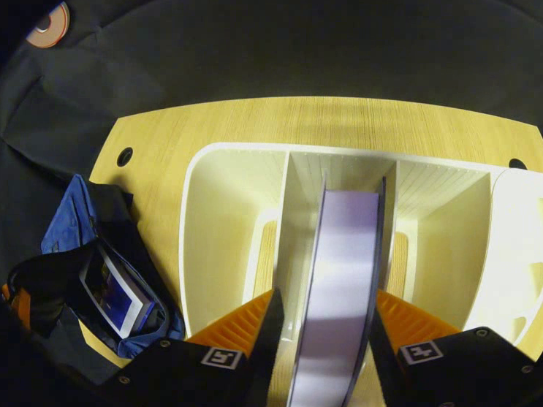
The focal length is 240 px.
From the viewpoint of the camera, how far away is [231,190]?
25.5cm

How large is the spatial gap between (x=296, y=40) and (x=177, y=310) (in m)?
0.48

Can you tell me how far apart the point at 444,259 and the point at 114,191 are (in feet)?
1.67

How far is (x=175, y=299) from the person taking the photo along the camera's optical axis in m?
0.35

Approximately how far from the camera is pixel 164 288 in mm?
347

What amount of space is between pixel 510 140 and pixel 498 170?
0.33m

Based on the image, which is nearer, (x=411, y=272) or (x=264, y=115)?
(x=411, y=272)

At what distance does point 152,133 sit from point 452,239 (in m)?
0.59

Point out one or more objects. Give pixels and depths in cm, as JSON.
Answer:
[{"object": "table", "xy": [319, 120], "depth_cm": 37.0}]

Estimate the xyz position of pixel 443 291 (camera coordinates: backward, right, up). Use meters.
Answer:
(-0.164, 0.159, -0.100)

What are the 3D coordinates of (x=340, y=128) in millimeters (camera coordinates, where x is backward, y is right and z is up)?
(-355, 112, 141)

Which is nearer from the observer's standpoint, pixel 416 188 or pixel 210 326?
pixel 210 326

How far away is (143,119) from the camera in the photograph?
507 millimetres

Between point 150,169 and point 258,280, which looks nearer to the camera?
point 258,280

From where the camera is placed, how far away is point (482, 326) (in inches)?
2.17

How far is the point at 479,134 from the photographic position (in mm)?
277

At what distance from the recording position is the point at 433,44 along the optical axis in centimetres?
16.4

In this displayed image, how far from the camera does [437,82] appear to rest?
0.775 feet
